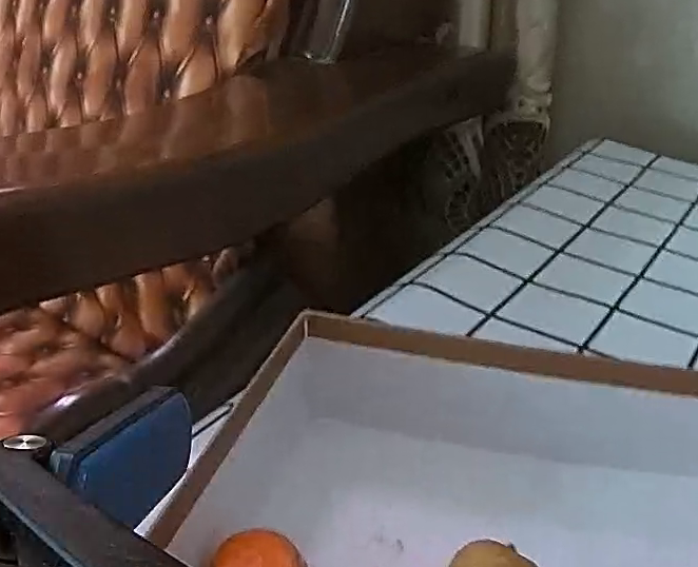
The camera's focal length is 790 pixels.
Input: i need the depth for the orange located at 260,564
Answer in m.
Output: ~0.205 m
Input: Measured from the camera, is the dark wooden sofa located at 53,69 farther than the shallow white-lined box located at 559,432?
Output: Yes
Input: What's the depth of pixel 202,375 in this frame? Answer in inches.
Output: ~18.6 in
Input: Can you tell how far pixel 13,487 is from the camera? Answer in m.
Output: ~0.087 m
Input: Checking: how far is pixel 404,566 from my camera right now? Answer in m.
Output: ~0.234 m
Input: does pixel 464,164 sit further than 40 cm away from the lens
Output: Yes
